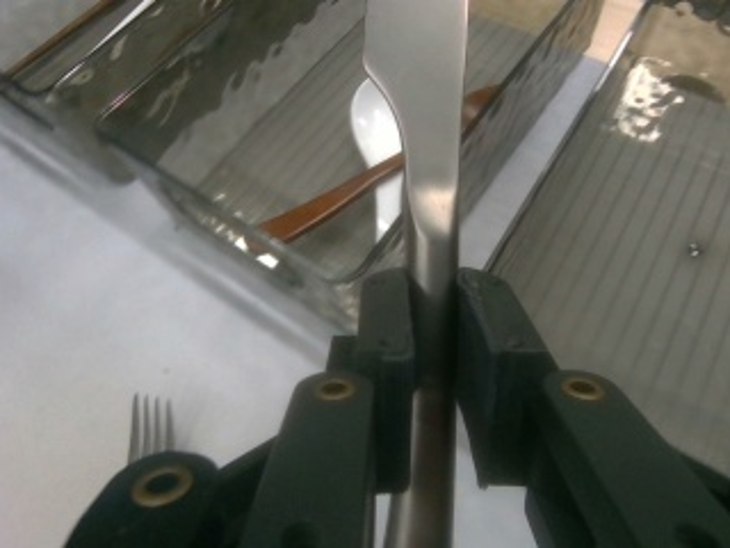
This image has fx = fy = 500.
What's the depth of the slim silver table knife at pixel x=420, y=126 in this frame? Answer in a sentence. Seen from the camera, the slim silver table knife at pixel x=420, y=126 lies at a depth of 0.083 metres.
how about the point at x=197, y=167, is it farther than 0.1 metres from the camera
Yes or no? yes
Are the camera and the point at x=366, y=179 more than 0.45 metres apart? Yes or no? no
I'm checking: the point at x=320, y=106 further than 0.2 metres from the camera? Yes or no? yes
Depth reading at the point at x=427, y=332? Answer in a sentence. Measured from the camera, the point at x=427, y=332 is 0.088 metres away.
Please verify whether the lens is less than 0.17 metres from the point at x=379, y=188. Yes or no? no
